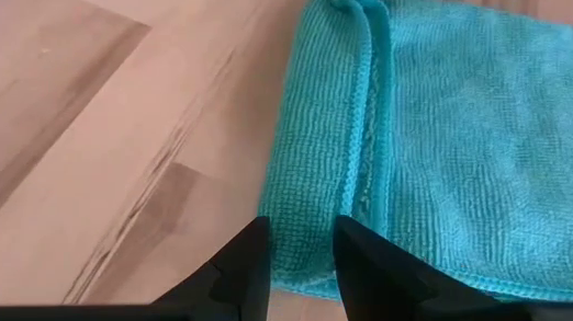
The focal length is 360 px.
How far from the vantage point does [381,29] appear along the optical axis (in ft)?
0.527

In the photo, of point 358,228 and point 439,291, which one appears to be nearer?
point 439,291

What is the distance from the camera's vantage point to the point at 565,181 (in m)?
0.142

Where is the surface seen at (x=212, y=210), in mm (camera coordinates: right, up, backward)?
(-27, -18, -126)

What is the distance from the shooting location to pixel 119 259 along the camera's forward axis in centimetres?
11.4

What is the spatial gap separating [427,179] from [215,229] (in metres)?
0.079

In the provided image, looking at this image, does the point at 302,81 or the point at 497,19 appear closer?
the point at 302,81

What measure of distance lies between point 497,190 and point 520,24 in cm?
9.6

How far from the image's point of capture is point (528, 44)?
0.175 meters

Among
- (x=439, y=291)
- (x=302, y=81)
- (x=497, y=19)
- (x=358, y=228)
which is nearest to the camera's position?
(x=439, y=291)

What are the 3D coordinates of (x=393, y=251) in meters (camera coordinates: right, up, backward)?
(0.023, -0.020, -0.080)

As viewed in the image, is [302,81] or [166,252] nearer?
[166,252]

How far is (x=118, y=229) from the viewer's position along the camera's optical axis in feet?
0.388

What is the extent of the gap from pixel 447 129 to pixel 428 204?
0.122ft

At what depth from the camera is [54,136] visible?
131 mm

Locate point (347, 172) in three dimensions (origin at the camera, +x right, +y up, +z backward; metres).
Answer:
(0.020, -0.004, -0.122)

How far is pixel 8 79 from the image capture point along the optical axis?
14.0 cm

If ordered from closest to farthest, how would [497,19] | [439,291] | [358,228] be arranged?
[439,291]
[358,228]
[497,19]

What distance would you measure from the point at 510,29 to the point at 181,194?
0.171 metres

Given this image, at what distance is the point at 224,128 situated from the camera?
14.3 centimetres

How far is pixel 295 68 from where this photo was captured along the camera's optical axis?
145mm

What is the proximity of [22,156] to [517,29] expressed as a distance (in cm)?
22.4

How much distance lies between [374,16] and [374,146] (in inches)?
2.61
